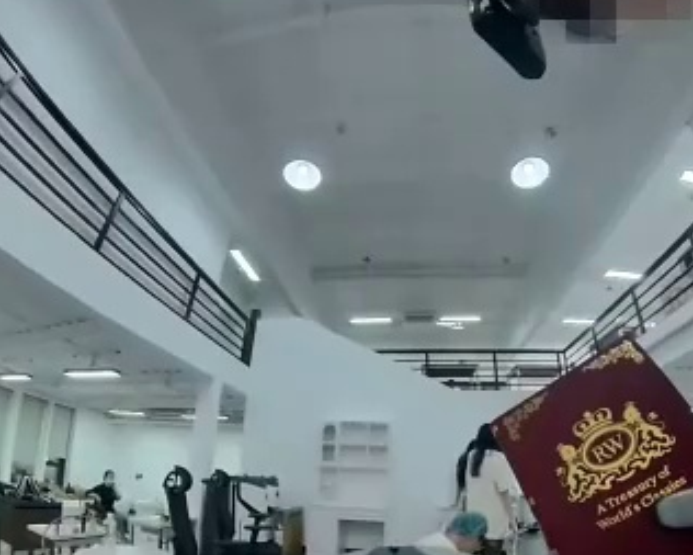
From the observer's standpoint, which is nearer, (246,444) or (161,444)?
(246,444)

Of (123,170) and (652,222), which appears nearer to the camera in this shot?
(123,170)

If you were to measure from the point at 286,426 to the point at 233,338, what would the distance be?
189.4 cm

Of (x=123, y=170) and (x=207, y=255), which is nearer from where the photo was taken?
(x=123, y=170)

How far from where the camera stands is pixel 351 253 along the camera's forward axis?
7.736 meters

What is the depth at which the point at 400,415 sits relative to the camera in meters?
4.389

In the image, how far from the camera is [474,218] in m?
6.399

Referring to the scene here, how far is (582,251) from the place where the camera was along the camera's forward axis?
5.863 meters

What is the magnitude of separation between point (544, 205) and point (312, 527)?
6.630 meters

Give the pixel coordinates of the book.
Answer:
[621, 485]

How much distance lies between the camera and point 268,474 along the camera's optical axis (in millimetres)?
4164

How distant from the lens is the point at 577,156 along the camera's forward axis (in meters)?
4.775

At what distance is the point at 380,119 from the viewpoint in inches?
201.32

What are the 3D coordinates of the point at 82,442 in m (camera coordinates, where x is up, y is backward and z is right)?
(-3.544, -6.573, -6.824)

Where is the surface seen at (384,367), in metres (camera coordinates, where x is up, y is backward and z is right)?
(-1.343, -4.869, 0.574)

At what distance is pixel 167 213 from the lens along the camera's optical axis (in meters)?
4.224

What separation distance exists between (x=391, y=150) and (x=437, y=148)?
72.8 cm

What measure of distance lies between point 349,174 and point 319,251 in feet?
7.377
